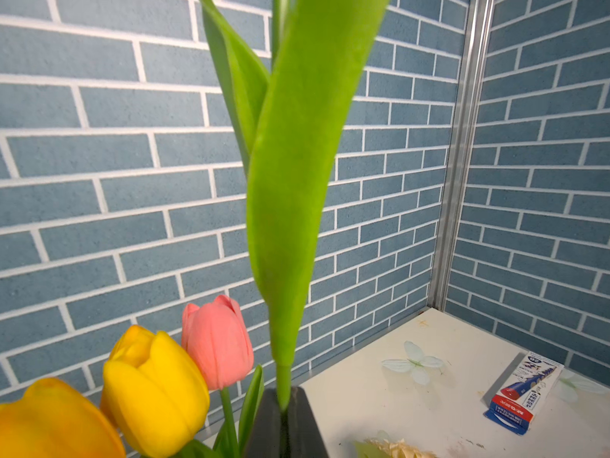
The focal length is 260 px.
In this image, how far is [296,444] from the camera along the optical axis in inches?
2.48

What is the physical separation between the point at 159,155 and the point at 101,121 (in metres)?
0.059

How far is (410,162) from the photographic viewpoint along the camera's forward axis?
1.840ft

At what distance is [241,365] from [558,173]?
0.656 m

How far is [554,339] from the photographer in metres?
0.562

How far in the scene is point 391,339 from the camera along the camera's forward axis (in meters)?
0.575

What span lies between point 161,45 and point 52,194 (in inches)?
7.21

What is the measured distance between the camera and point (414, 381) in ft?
1.549

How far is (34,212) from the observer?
233mm

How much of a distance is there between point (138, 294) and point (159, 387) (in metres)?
0.264

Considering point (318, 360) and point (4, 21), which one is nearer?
point (4, 21)

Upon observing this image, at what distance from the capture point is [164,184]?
29.6 cm

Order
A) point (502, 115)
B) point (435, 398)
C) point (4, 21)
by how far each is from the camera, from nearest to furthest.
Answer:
point (4, 21) → point (435, 398) → point (502, 115)

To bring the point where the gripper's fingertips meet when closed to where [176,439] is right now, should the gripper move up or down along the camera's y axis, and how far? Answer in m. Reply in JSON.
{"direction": "down", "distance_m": 0.018}

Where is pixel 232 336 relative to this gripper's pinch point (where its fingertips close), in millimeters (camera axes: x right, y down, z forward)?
(-28, -6, 28)

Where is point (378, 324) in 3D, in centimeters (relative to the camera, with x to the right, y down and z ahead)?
(17.3, 21.6, 62.3)

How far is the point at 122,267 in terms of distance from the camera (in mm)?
285

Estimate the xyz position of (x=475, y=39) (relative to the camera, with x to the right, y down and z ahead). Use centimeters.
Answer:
(33.8, -35.3, 56.7)

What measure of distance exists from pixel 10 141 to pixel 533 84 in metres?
0.778

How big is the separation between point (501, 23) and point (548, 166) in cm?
27.4

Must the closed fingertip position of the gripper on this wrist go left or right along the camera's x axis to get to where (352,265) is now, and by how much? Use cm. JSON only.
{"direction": "right", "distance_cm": 10.2}

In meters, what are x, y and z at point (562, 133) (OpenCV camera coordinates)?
(0.455, -0.158, 0.509)

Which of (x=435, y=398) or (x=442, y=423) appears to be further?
(x=435, y=398)

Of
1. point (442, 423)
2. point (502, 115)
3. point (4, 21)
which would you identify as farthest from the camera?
point (502, 115)

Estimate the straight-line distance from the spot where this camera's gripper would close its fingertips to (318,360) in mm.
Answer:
475

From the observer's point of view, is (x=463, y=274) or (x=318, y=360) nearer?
(x=318, y=360)

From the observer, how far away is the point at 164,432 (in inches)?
3.34
